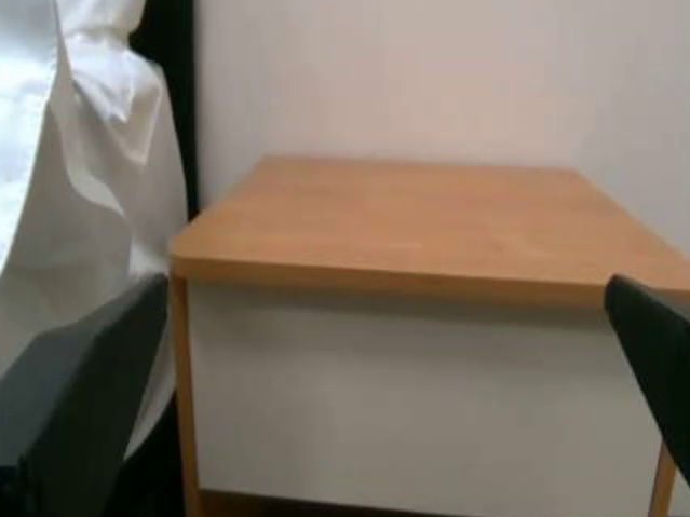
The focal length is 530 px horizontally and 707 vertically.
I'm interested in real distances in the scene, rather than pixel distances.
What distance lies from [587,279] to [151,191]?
0.38 metres

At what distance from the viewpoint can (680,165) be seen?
2.169 ft

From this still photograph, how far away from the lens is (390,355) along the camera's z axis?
38.4 centimetres

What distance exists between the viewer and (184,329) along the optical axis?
0.40 m

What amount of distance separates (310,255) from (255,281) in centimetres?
4.1

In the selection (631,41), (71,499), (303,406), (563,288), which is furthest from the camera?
(631,41)

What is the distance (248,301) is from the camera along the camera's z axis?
384 mm

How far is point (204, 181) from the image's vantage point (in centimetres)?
72.6

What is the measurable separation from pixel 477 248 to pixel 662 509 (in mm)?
206

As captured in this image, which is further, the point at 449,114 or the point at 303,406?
the point at 449,114

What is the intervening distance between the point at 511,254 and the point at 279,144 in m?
0.40

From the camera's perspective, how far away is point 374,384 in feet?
1.29

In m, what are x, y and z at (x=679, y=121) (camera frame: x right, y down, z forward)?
(0.409, -0.125, 0.648)

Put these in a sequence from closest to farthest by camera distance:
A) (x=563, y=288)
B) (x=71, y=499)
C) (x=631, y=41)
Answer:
(x=71, y=499), (x=563, y=288), (x=631, y=41)

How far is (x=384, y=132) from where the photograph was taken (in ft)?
2.26

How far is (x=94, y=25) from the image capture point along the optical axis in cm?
48.4

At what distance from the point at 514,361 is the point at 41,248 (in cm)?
29.9

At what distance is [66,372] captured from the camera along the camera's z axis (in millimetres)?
84

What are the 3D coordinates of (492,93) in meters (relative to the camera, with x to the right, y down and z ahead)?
(0.184, -0.154, 0.663)

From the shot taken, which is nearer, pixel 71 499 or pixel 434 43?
pixel 71 499

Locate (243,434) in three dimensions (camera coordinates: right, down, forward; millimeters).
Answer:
(-81, 105, 419)

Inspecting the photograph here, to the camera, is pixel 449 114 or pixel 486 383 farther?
pixel 449 114

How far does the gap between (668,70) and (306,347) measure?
52.9cm
